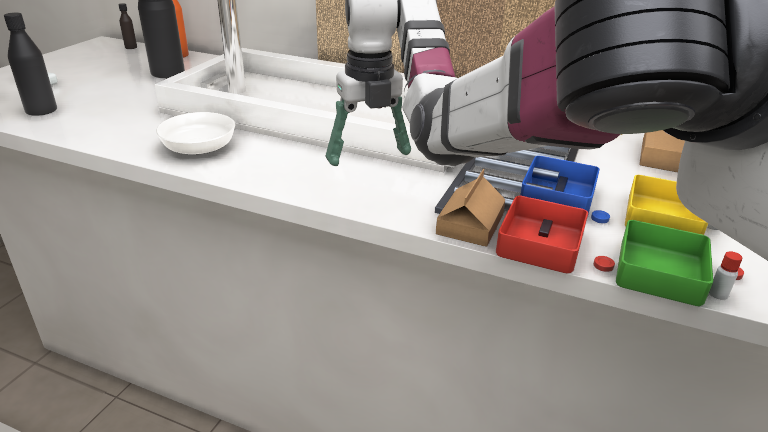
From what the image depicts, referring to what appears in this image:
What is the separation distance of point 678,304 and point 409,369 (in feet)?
1.985

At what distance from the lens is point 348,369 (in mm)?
1367

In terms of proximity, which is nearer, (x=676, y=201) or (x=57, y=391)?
(x=676, y=201)

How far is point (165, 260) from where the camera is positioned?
144.4 centimetres

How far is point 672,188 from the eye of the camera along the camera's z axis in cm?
106.6

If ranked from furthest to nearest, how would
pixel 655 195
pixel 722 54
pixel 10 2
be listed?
pixel 10 2
pixel 655 195
pixel 722 54

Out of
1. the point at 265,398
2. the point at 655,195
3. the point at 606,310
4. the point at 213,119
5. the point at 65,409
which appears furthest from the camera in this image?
the point at 65,409

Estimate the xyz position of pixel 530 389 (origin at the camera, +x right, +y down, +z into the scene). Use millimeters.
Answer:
(289, 342, 1174)

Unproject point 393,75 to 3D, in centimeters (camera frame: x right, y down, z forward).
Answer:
(1.3, -19.7, 83.5)

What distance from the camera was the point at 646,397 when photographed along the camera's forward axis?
1072 mm

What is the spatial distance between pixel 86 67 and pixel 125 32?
19.0 centimetres

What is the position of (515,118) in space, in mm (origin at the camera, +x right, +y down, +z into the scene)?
(96, -71, 433)

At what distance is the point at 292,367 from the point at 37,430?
805 millimetres

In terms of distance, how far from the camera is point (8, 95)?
1469mm

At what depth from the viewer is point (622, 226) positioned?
39.86 inches

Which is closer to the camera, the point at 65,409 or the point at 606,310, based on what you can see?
the point at 606,310

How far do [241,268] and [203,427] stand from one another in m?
0.610

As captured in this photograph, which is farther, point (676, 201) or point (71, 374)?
point (71, 374)

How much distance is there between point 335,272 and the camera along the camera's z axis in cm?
123.3

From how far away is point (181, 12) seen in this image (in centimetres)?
169.6

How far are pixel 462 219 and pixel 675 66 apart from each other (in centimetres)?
63.3

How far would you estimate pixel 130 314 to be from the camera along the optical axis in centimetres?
162.3

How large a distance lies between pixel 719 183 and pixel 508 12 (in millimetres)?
1001
